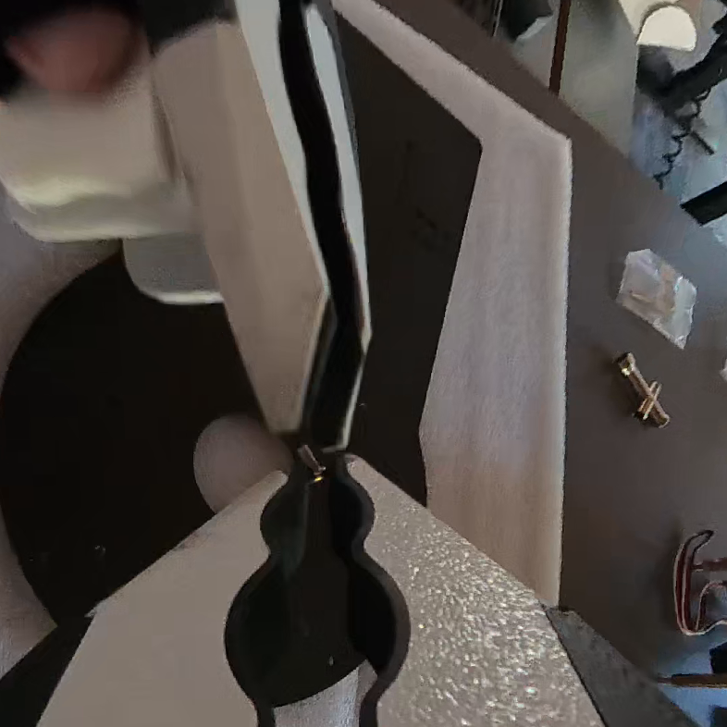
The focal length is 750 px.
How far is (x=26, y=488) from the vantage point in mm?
206

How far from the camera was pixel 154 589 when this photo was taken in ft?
0.31

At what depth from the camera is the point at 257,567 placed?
3.89 inches

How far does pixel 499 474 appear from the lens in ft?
1.08
